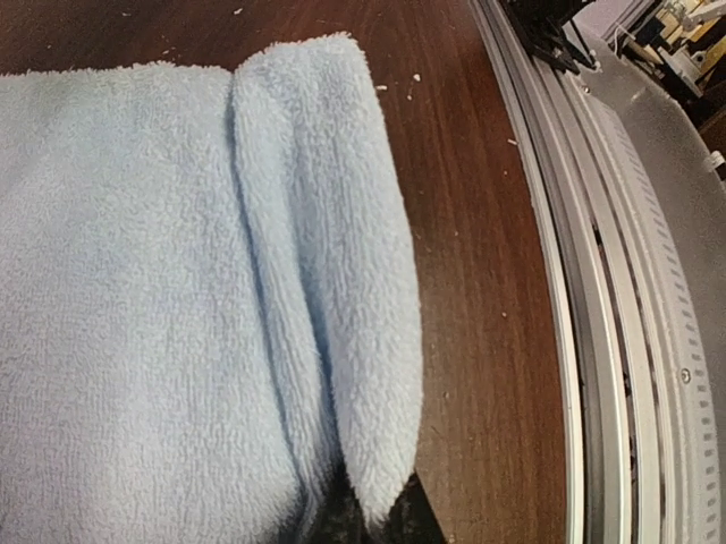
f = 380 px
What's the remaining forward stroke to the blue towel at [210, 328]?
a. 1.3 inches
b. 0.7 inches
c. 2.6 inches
b.
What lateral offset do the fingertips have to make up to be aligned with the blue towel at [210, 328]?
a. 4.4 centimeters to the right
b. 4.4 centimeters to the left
b.
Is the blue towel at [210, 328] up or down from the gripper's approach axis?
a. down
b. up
b.
